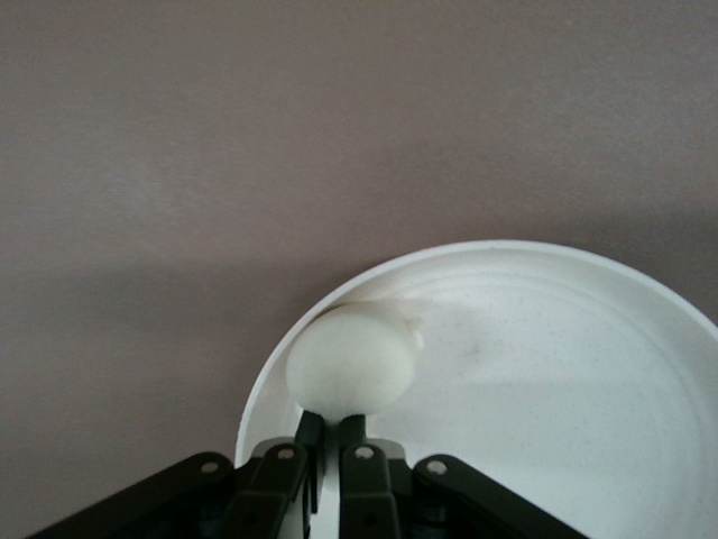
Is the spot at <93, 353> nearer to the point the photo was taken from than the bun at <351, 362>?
Nope.

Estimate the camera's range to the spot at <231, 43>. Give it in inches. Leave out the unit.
6.6

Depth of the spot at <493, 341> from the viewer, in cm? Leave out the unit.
17.1

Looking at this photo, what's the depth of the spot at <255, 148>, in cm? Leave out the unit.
17.4

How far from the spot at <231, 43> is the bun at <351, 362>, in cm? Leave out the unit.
13.1

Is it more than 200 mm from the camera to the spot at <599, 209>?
Nope.

